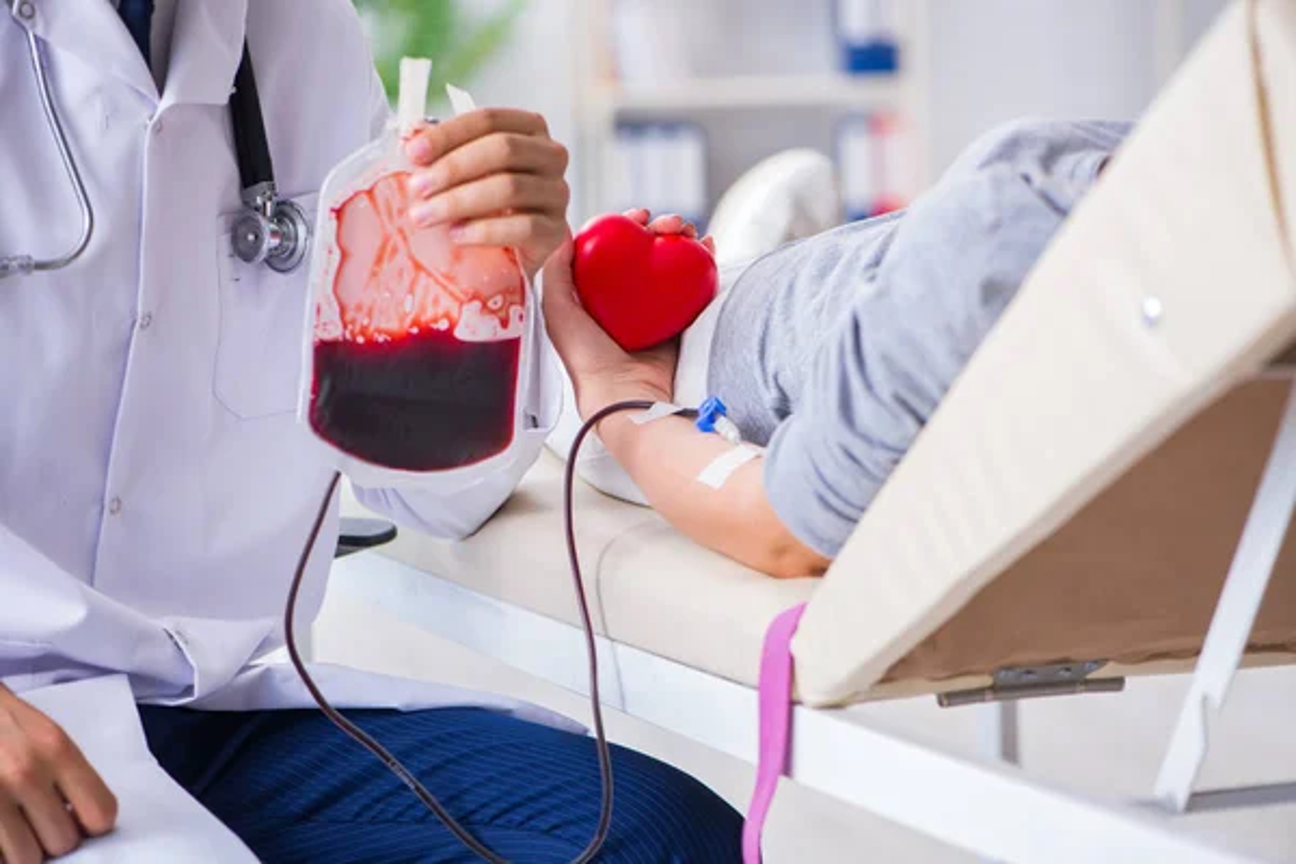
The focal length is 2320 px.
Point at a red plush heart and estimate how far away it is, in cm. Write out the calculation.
Position in the image: (642, 281)
Opposite edges: (577, 253), (705, 307)
Apparent span = √((705 - 577)² + (307 - 253)²) = 139 px
Physical span ≈ 9.4 cm
Distance from the camera = focal length · physical span / apparent span = 2320 · 9.4 / 139 = 156.9 cm
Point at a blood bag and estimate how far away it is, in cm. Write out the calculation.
Position in the image: (411, 325)
Opposite edges: (402, 65), (437, 471)
Apparent span = √((437 - 402)² + (471 - 65)²) = 408 px
Physical span ≈ 22.7 cm
Distance from the camera = focal length · physical span / apparent span = 2320 · 22.7 / 408 = 129.1 cm
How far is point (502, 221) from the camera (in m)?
1.320
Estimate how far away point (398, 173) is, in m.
1.291
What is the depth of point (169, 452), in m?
1.397
